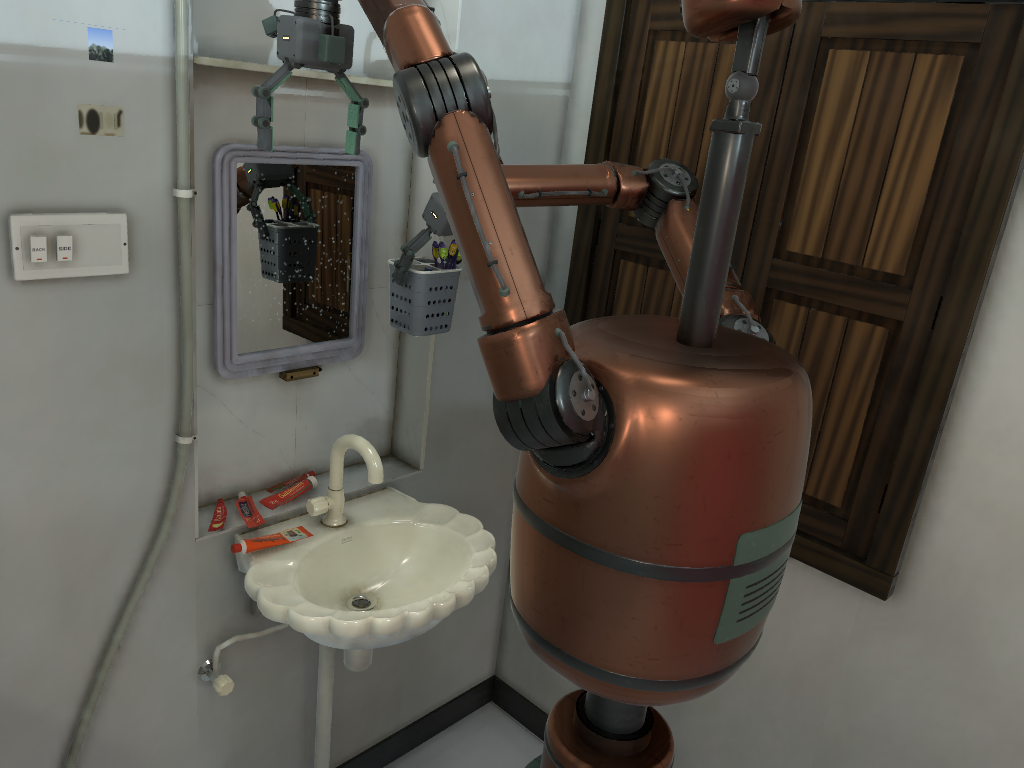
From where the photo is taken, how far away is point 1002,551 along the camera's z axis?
148.0 centimetres

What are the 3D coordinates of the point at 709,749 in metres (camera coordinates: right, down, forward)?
(0.481, 0.890, 2.005)

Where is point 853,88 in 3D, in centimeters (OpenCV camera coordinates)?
(62.6, -54.1, 150.8)

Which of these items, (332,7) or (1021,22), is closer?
(332,7)

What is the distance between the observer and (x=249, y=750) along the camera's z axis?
1.875 meters

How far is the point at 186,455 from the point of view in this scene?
150.7cm

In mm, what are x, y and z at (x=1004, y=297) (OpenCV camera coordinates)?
(846, -149, 1413)

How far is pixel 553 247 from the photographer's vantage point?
6.850 ft

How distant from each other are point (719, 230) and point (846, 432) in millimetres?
762

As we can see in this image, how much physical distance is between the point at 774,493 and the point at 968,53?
2.914 ft

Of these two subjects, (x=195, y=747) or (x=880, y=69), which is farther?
(x=195, y=747)

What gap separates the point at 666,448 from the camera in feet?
3.183

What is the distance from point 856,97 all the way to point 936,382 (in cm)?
53.9

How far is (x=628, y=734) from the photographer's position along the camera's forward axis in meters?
1.281

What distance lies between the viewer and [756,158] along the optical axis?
5.430 ft

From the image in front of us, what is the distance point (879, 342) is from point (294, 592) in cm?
118.8

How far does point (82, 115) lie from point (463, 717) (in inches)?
75.73

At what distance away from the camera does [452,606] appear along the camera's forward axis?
1.539 m

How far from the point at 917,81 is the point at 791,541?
0.869 meters

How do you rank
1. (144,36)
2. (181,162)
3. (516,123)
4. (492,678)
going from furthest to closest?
(492,678) > (516,123) > (181,162) > (144,36)

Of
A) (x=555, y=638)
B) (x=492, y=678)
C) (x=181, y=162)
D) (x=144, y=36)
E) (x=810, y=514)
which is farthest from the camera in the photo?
(x=492, y=678)

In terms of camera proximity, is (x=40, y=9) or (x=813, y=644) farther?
(x=813, y=644)

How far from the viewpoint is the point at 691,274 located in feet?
3.513
